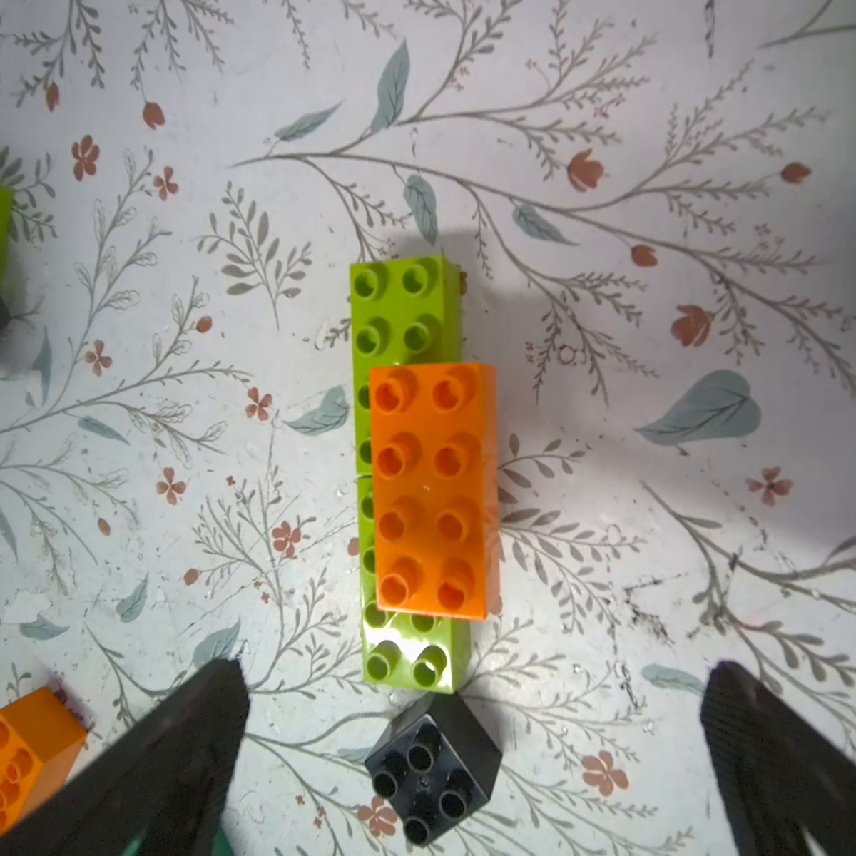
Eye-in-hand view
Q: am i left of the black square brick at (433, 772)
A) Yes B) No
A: B
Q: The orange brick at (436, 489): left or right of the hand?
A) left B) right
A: A
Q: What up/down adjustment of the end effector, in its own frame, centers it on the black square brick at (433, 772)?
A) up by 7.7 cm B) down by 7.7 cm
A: B
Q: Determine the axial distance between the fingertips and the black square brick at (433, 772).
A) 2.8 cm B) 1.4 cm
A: A
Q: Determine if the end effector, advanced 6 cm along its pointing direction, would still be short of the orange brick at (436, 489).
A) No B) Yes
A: A
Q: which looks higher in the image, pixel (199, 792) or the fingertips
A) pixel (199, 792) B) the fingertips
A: B
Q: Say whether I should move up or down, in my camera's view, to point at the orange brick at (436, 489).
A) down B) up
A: B
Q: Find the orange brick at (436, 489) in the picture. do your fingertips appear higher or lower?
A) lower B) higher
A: A
